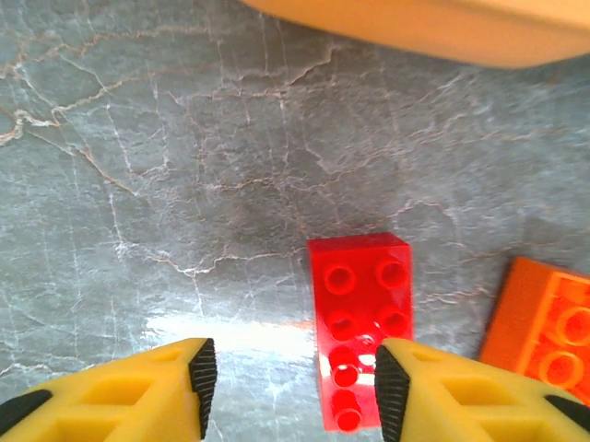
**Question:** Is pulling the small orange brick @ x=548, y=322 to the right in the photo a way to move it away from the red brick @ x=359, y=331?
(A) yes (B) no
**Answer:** (A)

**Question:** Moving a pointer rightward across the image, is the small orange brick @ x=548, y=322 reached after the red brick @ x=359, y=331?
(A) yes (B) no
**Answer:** (A)

